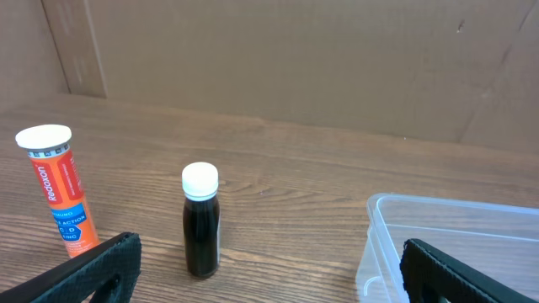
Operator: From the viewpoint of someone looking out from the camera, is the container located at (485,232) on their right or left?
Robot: right
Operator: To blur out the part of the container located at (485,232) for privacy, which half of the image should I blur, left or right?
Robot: right
